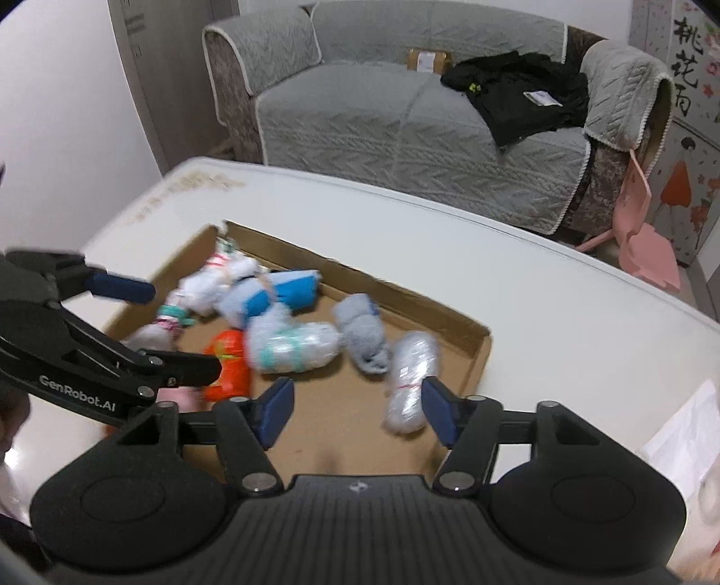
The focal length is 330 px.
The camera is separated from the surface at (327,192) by 379 millimetres.
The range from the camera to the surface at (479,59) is 783 millimetres.
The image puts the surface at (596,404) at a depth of 208 millimetres.
